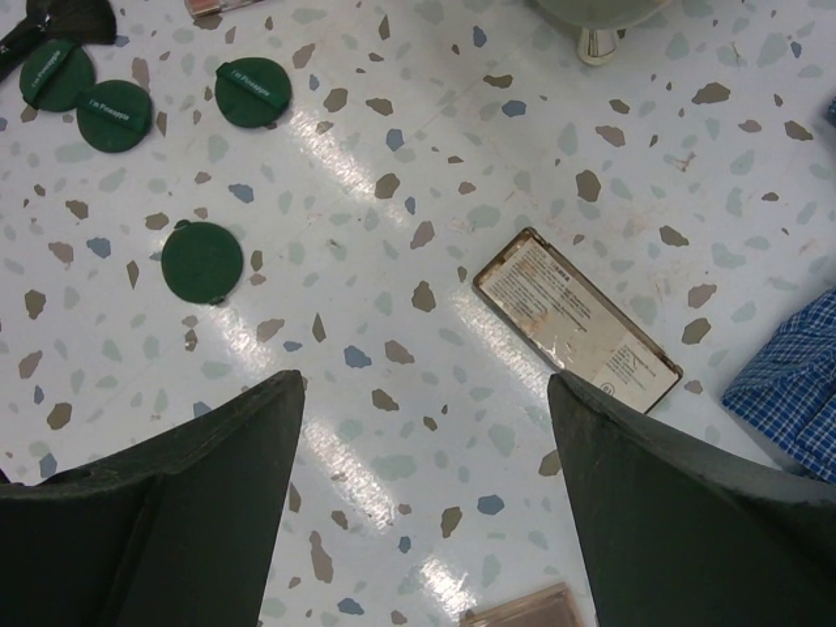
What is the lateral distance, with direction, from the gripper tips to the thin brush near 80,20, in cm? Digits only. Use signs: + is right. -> -24.2
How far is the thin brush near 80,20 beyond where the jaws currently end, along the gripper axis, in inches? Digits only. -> 12.0
